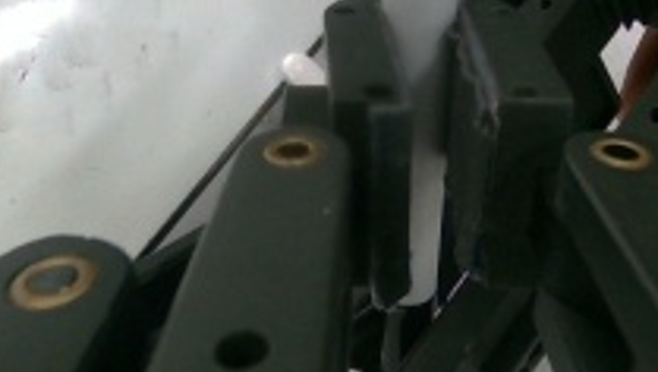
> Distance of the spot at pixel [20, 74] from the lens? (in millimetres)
193 mm
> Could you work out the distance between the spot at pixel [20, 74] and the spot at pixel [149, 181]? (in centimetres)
4.6 cm
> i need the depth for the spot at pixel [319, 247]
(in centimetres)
6.6 cm
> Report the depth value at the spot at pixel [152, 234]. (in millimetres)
206 mm
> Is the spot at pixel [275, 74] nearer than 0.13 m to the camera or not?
no
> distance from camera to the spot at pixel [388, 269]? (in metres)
0.091 m
